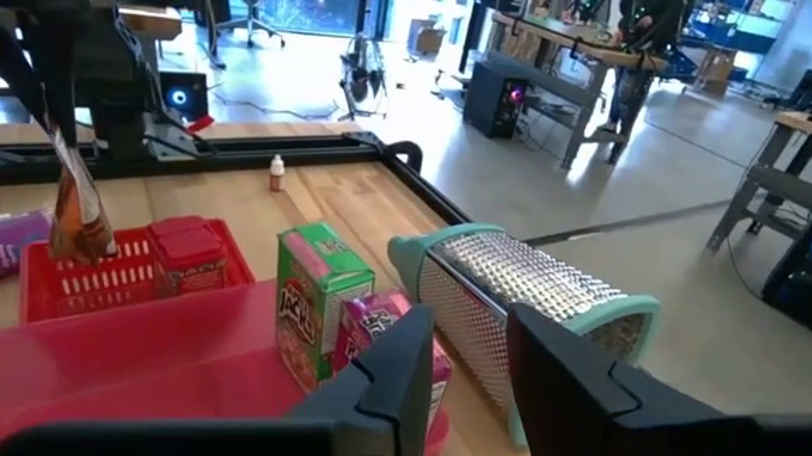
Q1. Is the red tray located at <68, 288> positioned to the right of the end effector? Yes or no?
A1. no

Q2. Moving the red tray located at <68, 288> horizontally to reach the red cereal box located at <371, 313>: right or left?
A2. right

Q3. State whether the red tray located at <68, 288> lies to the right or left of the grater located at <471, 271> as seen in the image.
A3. left

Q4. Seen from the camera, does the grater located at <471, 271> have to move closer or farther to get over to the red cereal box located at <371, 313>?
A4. closer

